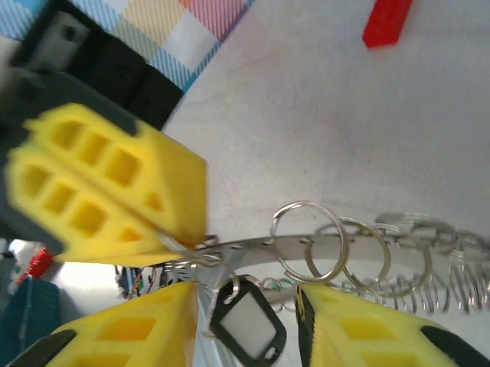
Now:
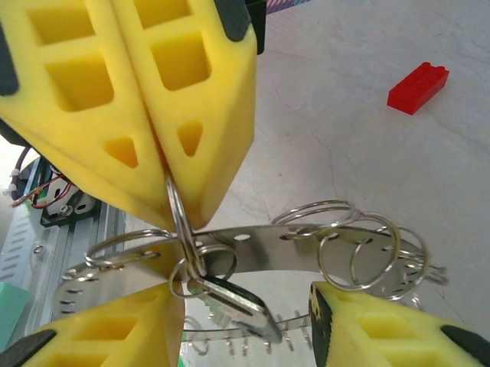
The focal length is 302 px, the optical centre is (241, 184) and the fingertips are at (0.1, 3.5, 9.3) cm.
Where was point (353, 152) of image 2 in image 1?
[358, 113]
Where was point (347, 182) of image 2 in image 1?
[366, 145]
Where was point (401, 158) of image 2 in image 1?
[406, 92]
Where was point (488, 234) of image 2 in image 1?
out of view
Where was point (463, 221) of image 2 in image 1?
out of view
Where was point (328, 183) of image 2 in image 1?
[350, 157]
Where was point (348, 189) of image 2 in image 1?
[370, 151]
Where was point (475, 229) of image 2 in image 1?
out of view
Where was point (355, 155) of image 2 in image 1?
[362, 115]
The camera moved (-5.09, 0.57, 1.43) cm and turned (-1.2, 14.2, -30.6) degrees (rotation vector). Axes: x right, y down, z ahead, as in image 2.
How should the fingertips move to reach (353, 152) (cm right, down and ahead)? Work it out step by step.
Same point in image 1: (358, 113)
Lens distortion: small
With the camera's turn undone = (358, 113) rotated by (1.2, -14.2, 30.6) degrees = (301, 158)
Parallax in x = 301 − 353 = -52 px
Pixels from centre = 301 − 241 = 60 px
Depth = (focal length × move right − pixels from centre × move ahead) / parallax = (302 × (-5.09) − 60 × 1.43) / (-52) = (-1537.18 − 85.8) / (-52) = -1622.98 / (-52) = 31.2 cm
Right of the camera = (x − centre x) × depth / focal length = (353 − 241) × 31.2 / 302 = 11.6 cm
Down from the camera = (y − centre y) × depth / focal length = (152 − 184) × 31.2 / 302 = -3.3 cm
From the fingertips = (right, down, depth) − fingertips = (11.6, -3.3, 31.2) − (0.1, 3.5, 9.3) = (11.5, -6.8, 21.9) cm
If I closed now, would that point be between the fingertips? no
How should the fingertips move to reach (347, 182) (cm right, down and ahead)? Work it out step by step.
Same point in image 1: (366, 145)
Lens distortion: small
With the camera's turn undone = (366, 145) rotated by (1.2, -14.2, 30.6) degrees = (292, 187)
Parallax in x = 292 − 347 = -55 px
Pixels from centre = 292 − 241 = 51 px
Depth = (focal length × move right − pixels from centre × move ahead) / parallax = (302 × (-5.09) − 51 × 1.43) / (-55) = (-1537.18 − 72.93) / (-55) = -1610.11 / (-55) = 29.3 cm
Right of the camera = (x − centre x) × depth / focal length = (347 − 241) × 29.3 / 302 = 10.3 cm
Down from the camera = (y − centre y) × depth / focal length = (182 − 184) × 29.3 / 302 = -0.2 cm
From the fingertips = (right, down, depth) − fingertips = (10.3, -0.2, 29.3) − (0.1, 3.5, 9.3) = (10.2, -3.7, 20.0) cm
If I closed now, would that point be between the fingertips? no
